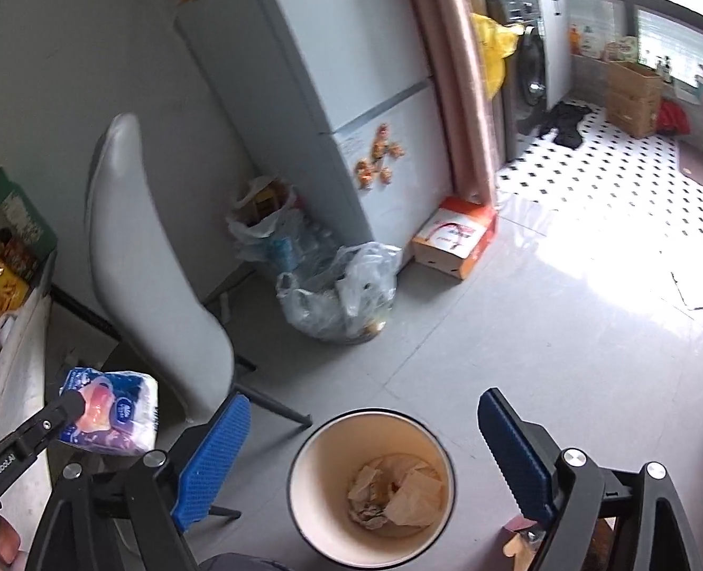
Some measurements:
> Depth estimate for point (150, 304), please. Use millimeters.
401
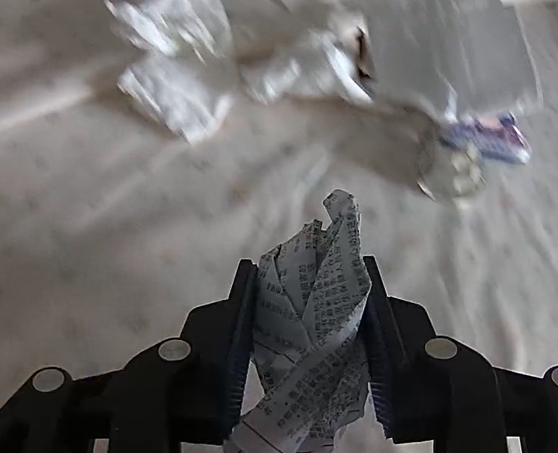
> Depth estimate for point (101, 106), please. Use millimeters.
212
